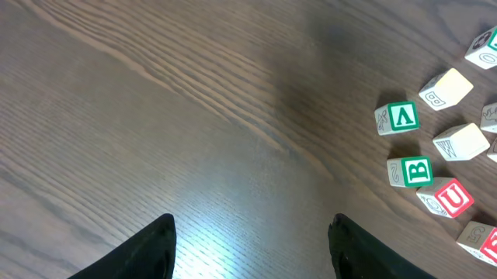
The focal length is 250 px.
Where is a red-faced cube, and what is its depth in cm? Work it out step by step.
Pixel: (446, 198)
Endpoints: (429, 209), (461, 184)
Apparent size = sqrt((461 - 429)^2 + (209 - 184)^2) = 41 px
True size ≈ 4.1 cm
Distance = focal length * true size / apparent size = 250 * 4.1 / 41 = 25.0 cm
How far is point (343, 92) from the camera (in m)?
0.301
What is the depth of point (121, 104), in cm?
30.8
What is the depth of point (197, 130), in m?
0.301
